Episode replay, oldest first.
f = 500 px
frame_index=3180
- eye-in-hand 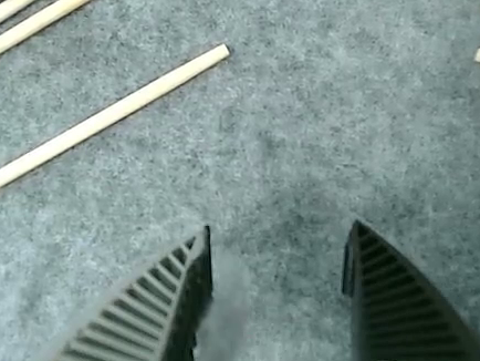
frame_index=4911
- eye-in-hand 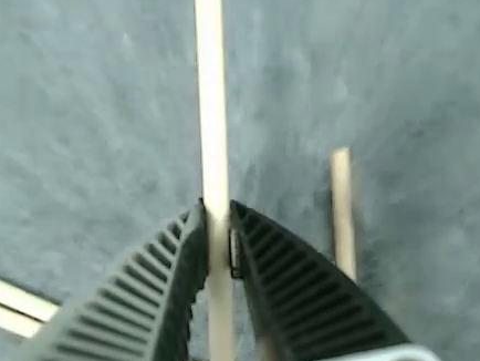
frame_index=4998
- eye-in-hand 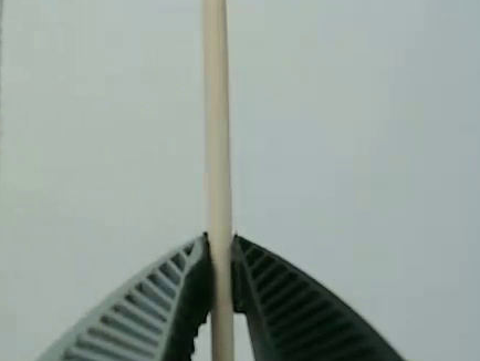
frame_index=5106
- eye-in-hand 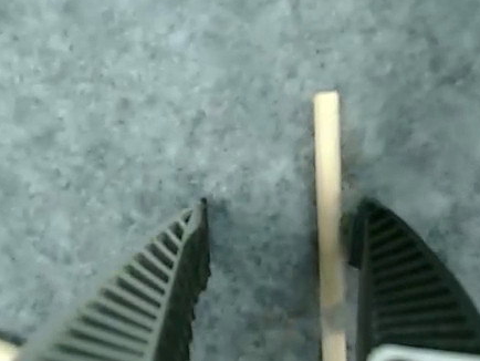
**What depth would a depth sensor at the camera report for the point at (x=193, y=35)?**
Maybe 130 millimetres.

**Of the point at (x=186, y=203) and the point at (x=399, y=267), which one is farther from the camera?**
The point at (x=186, y=203) is further.

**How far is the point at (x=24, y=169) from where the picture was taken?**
Roughly 141 millimetres from the viewpoint.

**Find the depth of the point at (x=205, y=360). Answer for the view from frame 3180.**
It's about 159 millimetres away.

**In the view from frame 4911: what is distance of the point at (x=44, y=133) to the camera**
Maybe 183 millimetres.

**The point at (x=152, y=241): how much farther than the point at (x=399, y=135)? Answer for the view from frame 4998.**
About 75 millimetres.

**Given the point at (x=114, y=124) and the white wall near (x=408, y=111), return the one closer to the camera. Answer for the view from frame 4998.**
The white wall near (x=408, y=111) is nearer the lens.

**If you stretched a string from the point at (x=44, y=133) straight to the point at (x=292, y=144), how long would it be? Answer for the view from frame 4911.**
Looks like 92 millimetres.

